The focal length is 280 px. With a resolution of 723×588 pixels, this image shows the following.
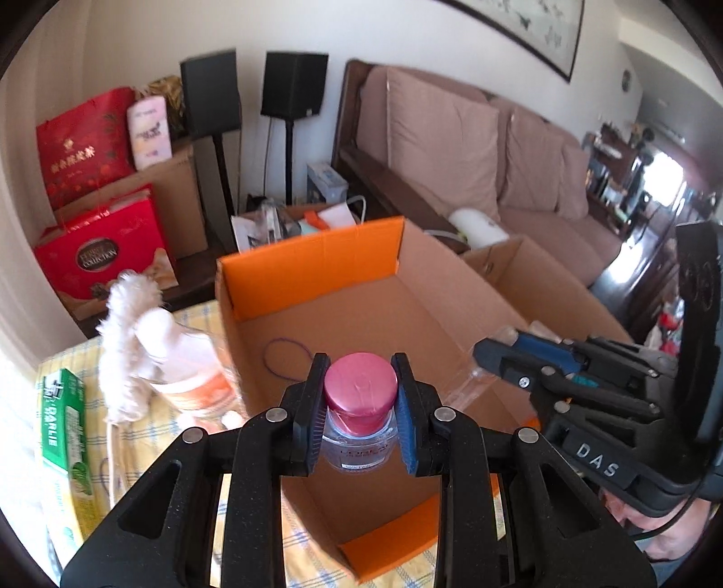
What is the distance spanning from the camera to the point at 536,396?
10.2 centimetres

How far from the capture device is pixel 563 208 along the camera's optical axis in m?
1.27

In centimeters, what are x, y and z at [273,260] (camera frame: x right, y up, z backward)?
(-9.1, 3.4, -28.8)

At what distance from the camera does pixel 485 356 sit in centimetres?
14.2

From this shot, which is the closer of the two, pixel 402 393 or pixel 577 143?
pixel 402 393

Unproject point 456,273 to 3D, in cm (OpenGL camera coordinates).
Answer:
(11.5, 2.2, -31.6)

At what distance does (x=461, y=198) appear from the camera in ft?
2.91

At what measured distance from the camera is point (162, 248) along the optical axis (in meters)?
0.49

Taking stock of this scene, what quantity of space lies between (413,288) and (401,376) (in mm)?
292

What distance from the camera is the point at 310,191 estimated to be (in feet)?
3.38

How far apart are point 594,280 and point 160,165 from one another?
5.830ft

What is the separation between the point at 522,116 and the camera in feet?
3.13

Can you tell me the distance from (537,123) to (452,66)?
52.5cm

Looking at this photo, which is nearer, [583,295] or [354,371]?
[354,371]

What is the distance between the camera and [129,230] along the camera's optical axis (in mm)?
409

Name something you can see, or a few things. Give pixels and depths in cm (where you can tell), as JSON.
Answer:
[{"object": "green Darlie toothpaste box", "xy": [61, 418]}, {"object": "sofa", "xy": [497, 149], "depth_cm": 97.3}, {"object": "orange label", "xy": [194, 385], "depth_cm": 17.8}, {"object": "yellow checked tablecloth", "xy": [149, 447], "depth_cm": 19.1}, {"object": "white feather duster", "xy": [129, 343], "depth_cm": 20.5}, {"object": "pink cap", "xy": [360, 391], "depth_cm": 9.3}]

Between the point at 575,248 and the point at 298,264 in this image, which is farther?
the point at 575,248

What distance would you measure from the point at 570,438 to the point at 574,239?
151.0cm
